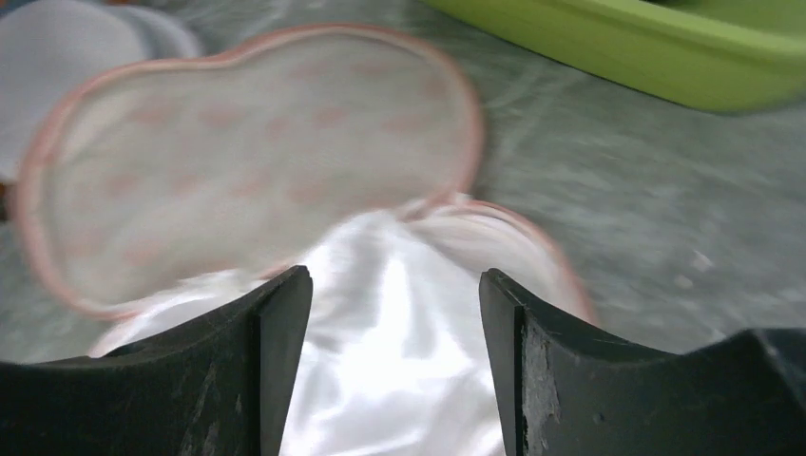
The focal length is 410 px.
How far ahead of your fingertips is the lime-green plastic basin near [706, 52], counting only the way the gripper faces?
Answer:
10.7 cm.
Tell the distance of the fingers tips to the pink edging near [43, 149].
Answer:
28.7 cm.
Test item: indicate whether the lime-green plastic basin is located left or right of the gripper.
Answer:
Right.
